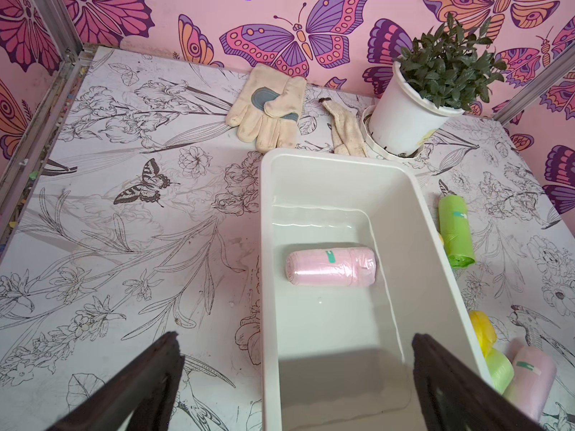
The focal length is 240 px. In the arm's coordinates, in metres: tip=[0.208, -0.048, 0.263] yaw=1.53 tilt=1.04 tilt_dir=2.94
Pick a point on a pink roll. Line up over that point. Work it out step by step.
Pink roll: at (335, 267)
Where the gripper would land: (261, 358)
Offset right in the image ≈ 0.110 m
Offset up in the image ≈ 0.112 m
Image right, in the arm's axes = (cos(yaw), sin(yaw)) = (cos(1.53), sin(1.53)) = (0.041, 0.999)
Image up, in the arm's axes = (-sin(yaw), cos(yaw)) = (-0.999, 0.041)
Move = offset right × image right + offset up × image up = 0.110 × (0.041, 0.999) + 0.112 × (-0.999, 0.041) = (-0.107, 0.114) m
New position = tip + move = (0.208, -0.048) + (-0.107, 0.114) = (0.101, 0.066) m
Distance to move = √((-0.107)² + 0.114²) = 0.156 m
Lined up already (within 0.02 m)? 0.156 ≥ 0.02, so no
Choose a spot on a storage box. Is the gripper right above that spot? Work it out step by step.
Storage box: at (337, 334)
Where the gripper would land: (261, 358)
Offset right in the image ≈ 0.125 m
Offset up in the image ≈ 0.033 m
Image right, in the arm's axes = (cos(yaw), sin(yaw)) = (cos(1.53), sin(1.53)) = (0.041, 0.999)
Image up, in the arm's axes = (-sin(yaw), cos(yaw)) = (-0.999, 0.041)
Move = offset right × image right + offset up × image up = 0.125 × (0.041, 0.999) + 0.033 × (-0.999, 0.041) = (-0.028, 0.126) m
New position = tip + move = (0.208, -0.048) + (-0.028, 0.126) = (0.180, 0.078) m
Distance to move = √((-0.028)² + 0.126²) = 0.129 m
Lined up (within 0.02 m)? 0.129 ≥ 0.02, so no
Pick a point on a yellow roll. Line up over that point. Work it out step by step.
Yellow roll: at (481, 322)
Where the gripper would land: (261, 358)
Offset right in the image ≈ 0.341 m
Offset up in the image ≈ 0.050 m
Image right, in the arm's axes = (cos(yaw), sin(yaw)) = (cos(1.53), sin(1.53)) = (0.041, 0.999)
Image up, in the arm's axes = (-sin(yaw), cos(yaw)) = (-0.999, 0.041)
Move = offset right × image right + offset up × image up = 0.341 × (0.041, 0.999) + 0.050 × (-0.999, 0.041) = (-0.036, 0.343) m
New position = tip + move = (0.208, -0.048) + (-0.036, 0.343) = (0.172, 0.295) m
Distance to move = √((-0.036)² + 0.343²) = 0.345 m
Lined up already (within 0.02 m)? 0.345 ≥ 0.02, so no
